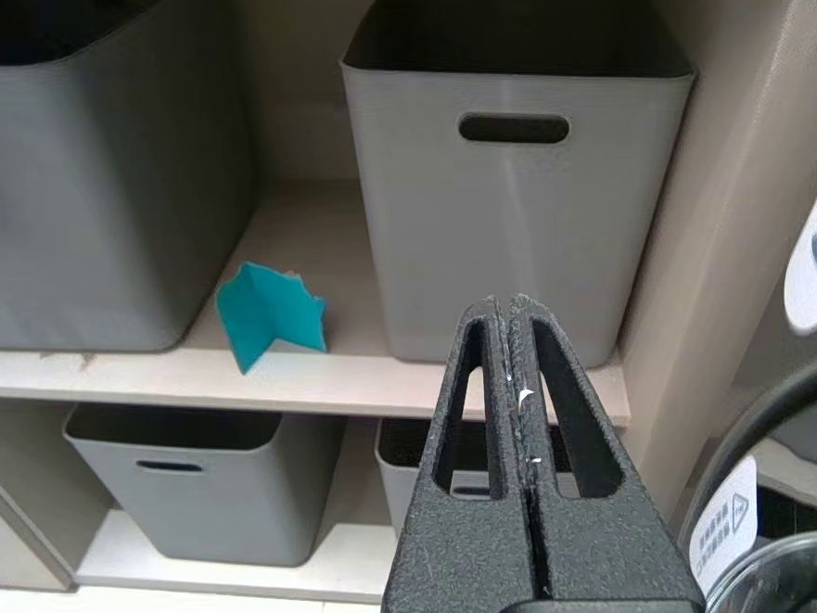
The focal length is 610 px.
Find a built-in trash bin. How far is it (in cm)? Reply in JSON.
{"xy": [216, 476], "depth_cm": 71.2}
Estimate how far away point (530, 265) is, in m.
0.52
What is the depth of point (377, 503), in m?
0.96
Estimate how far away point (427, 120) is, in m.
0.44
